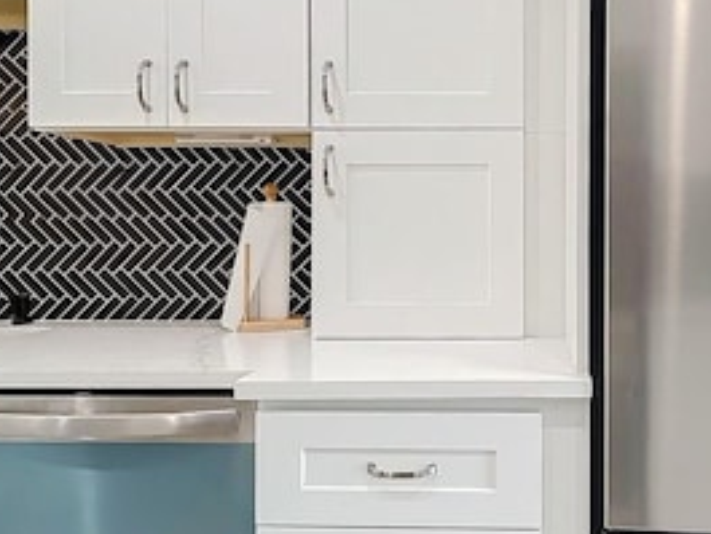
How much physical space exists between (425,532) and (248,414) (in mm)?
369

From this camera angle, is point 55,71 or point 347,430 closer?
point 347,430

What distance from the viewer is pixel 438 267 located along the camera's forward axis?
231cm

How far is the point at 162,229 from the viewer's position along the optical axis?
8.91ft

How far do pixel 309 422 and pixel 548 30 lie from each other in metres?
0.95

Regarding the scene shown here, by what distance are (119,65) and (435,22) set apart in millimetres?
667

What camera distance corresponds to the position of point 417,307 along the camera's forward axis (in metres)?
2.32

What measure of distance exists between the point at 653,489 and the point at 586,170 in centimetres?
53

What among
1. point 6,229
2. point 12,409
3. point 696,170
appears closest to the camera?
point 696,170

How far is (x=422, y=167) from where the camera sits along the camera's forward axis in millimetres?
2295

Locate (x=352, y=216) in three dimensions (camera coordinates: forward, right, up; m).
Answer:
(2.33, 0.00, 0.11)

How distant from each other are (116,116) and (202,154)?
0.36 meters

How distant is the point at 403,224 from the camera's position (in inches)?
91.3

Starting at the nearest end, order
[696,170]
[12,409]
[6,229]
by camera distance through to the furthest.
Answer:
[696,170]
[12,409]
[6,229]

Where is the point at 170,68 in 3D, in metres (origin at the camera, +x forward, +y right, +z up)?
(2.34, -0.38, 0.42)

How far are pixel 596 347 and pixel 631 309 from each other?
11 centimetres

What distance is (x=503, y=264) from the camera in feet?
7.50

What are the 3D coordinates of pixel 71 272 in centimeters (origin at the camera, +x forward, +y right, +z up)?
(275, -67, -1)

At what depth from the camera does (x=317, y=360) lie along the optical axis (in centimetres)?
210

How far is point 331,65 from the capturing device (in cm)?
228

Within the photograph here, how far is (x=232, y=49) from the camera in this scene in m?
2.32

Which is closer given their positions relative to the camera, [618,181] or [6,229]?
[618,181]

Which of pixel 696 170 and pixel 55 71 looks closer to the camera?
pixel 696 170
